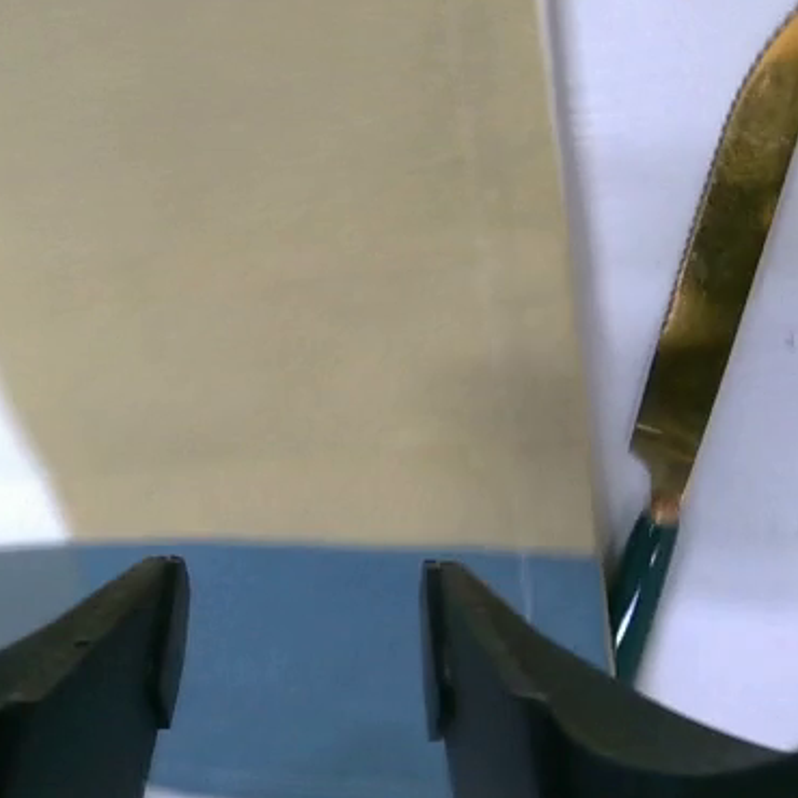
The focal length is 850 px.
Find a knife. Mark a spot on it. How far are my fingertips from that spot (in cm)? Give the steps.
Where the fingertips would meet: pixel (300, 579), depth ~ 14.9 cm
Knife: pixel (768, 111), depth ~ 16.4 cm
Ahead = object depth - fingertip depth = 16.4 - 14.9 = 1.5 cm
Right of the fingertips ~ 9.1 cm
Down from the fingertips ~ -8.9 cm
Total distance = sqrt(ahead**2 + right**2 + down**2) = sqrt(1.5**2 + 9.1**2 + (-8.9)**2) = 12.8 cm
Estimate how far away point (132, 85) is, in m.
0.205
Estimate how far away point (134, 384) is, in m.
0.239
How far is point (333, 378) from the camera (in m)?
0.218
